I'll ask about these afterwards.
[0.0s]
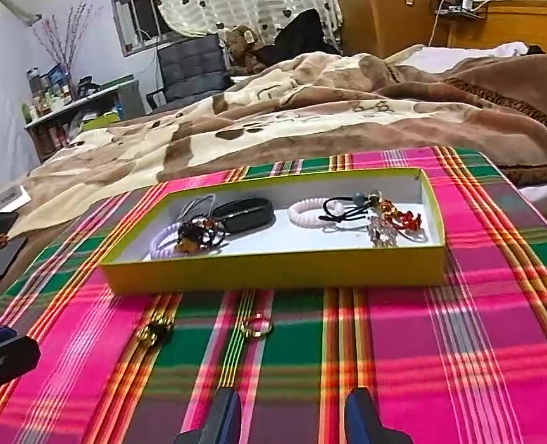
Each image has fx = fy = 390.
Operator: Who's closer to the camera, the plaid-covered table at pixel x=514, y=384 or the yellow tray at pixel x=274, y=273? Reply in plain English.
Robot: the plaid-covered table
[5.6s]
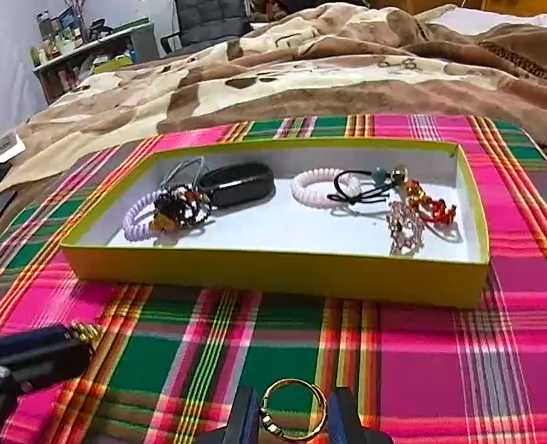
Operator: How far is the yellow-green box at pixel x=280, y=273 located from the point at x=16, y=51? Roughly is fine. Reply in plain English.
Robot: 103 inches
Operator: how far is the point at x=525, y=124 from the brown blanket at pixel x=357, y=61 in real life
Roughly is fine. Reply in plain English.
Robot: It's about 21 inches.
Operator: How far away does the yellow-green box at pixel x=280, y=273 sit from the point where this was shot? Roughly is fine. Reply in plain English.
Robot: The depth is 8 inches.
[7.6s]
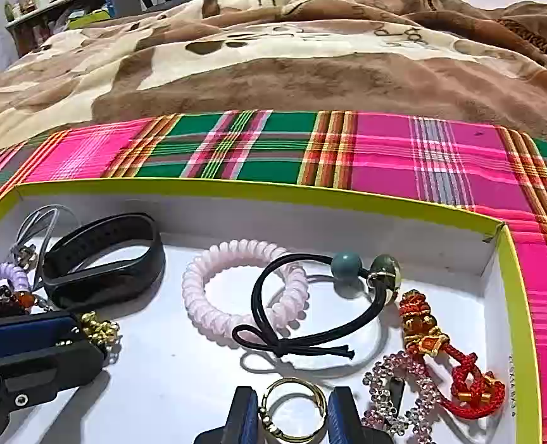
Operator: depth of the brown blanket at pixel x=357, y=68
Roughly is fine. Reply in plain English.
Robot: 21 inches, roughly.
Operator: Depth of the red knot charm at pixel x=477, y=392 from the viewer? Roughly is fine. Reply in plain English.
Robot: It's 4 inches away.
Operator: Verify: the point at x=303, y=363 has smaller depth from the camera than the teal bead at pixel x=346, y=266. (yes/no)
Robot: Yes
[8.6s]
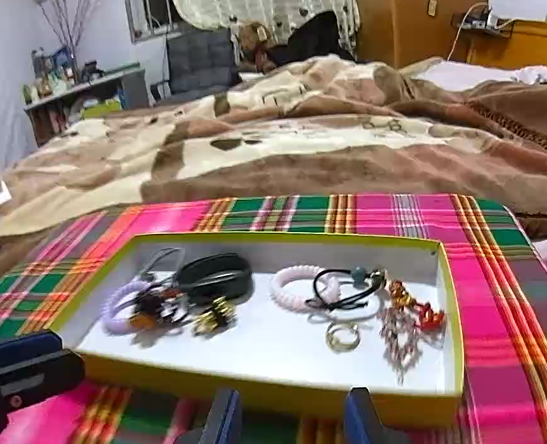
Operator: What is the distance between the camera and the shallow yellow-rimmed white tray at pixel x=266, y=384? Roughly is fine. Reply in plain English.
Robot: The shallow yellow-rimmed white tray at pixel x=266, y=384 sits about 7 inches away.
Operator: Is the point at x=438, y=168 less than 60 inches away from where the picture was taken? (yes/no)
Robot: Yes
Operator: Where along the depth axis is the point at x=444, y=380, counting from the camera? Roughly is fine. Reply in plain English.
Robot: It's about 8 inches away.
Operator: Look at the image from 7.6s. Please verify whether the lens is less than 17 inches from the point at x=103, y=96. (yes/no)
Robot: No
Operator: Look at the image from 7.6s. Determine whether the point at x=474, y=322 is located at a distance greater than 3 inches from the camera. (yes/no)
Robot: Yes
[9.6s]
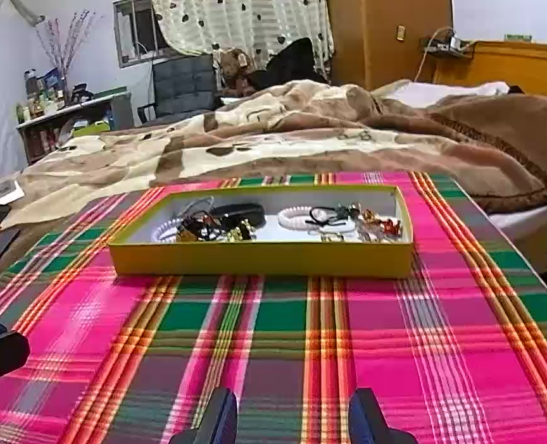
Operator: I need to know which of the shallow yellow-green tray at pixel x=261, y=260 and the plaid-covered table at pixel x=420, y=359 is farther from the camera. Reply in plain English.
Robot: The shallow yellow-green tray is the farther one.
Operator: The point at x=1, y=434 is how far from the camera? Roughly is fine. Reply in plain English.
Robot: It's roughly 7 inches from the lens.
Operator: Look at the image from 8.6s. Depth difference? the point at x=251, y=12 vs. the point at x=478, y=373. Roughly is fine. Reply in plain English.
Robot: About 86 inches further away.
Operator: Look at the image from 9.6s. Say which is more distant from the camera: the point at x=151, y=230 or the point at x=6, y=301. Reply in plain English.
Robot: The point at x=151, y=230, I'd say.
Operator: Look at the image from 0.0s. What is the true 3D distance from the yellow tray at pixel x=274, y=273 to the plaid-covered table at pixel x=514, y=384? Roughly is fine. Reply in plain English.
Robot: Just about 7 inches.
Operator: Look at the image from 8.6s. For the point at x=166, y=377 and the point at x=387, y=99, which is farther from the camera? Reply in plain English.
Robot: Farther: the point at x=387, y=99
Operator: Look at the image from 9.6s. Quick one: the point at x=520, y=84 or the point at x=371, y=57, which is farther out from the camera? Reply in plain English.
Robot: It's the point at x=371, y=57.
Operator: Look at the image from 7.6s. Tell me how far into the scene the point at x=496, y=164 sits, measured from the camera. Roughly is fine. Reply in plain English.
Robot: It's roughly 9 inches from the lens.
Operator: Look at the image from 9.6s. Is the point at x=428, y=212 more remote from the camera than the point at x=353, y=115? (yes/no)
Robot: No
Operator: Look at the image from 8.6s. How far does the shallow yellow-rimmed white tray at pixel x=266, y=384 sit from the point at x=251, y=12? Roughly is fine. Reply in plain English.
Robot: I'd say 106 inches.
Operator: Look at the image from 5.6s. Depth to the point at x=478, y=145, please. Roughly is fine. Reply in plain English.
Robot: Approximately 14 inches.
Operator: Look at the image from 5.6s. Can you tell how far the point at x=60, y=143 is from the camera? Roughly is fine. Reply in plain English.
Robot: It's roughly 31 inches from the lens.
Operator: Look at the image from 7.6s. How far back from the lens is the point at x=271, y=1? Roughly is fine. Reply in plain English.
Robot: Close to 41 inches.
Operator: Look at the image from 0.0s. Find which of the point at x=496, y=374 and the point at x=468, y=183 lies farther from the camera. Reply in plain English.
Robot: Looks like the point at x=468, y=183.
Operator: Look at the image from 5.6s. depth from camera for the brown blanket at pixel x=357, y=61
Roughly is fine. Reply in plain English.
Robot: The depth is 38 inches.
